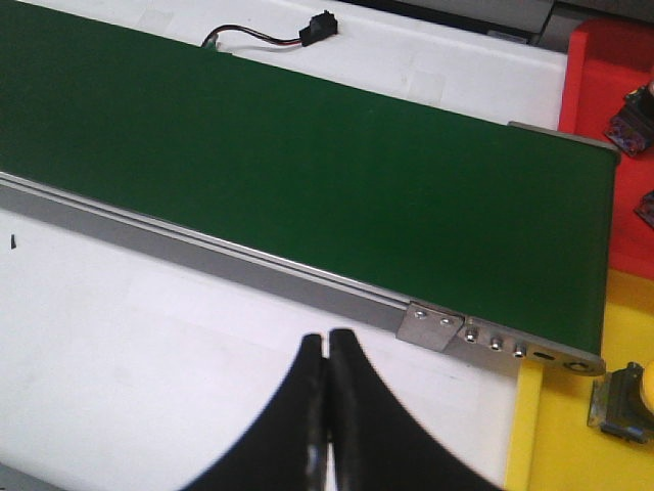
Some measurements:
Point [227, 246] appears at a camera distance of 0.318m.
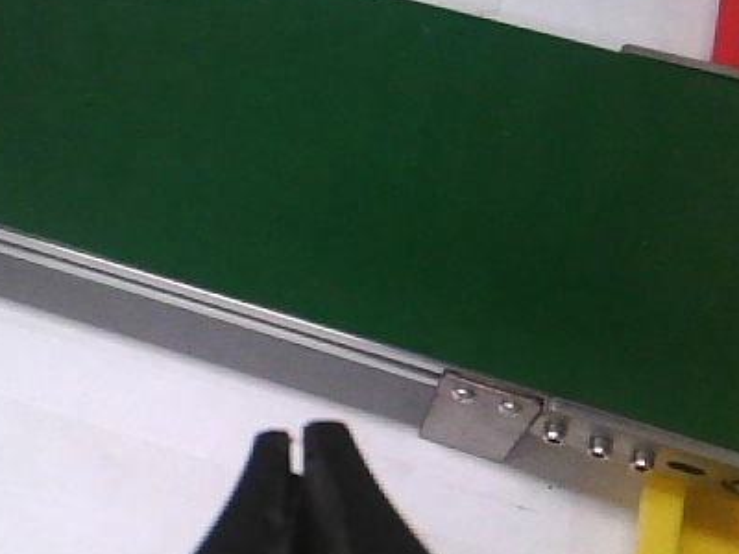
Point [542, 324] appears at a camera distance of 0.314m.
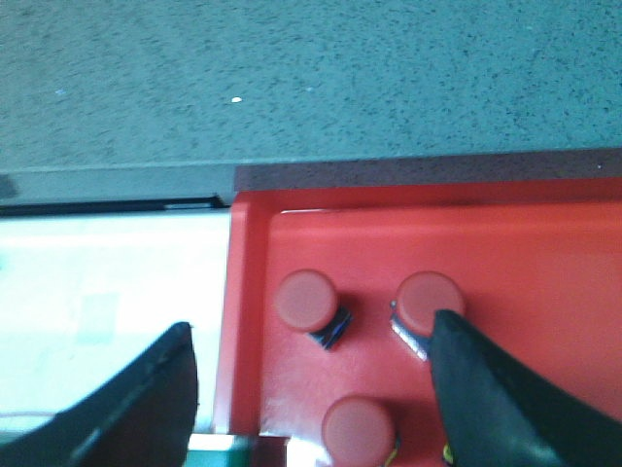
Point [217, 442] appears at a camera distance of 0.263m.
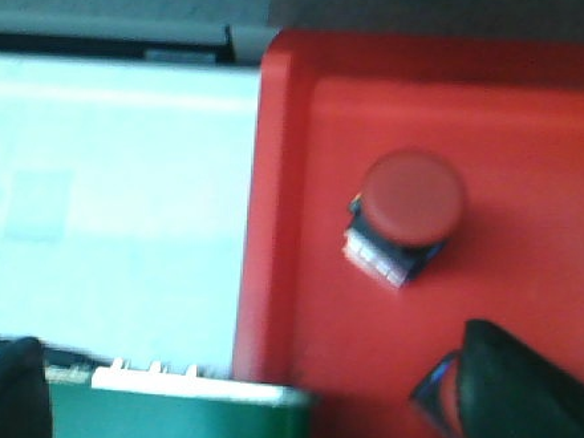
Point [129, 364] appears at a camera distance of 0.301m.
